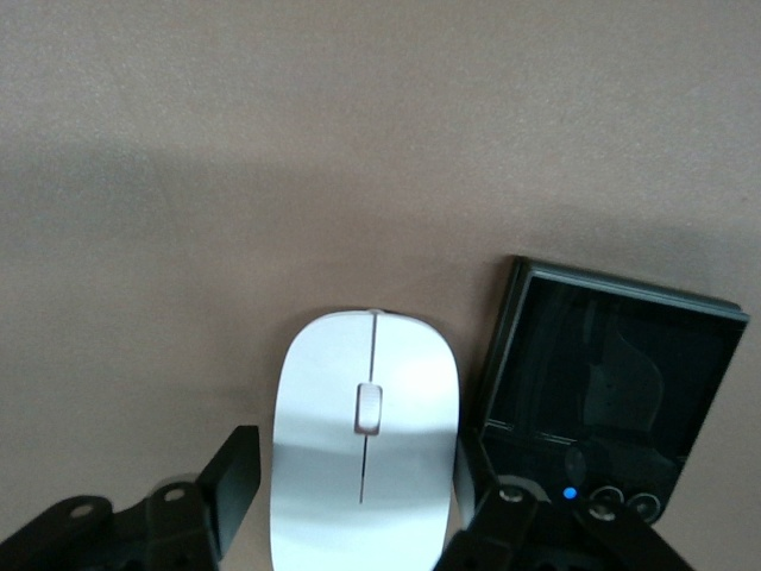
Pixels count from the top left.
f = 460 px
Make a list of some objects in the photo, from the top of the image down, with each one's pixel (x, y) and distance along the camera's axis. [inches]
1. black square electronic device: [595, 386], 5.9 in
2. white computer mouse: [365, 426], 5.2 in

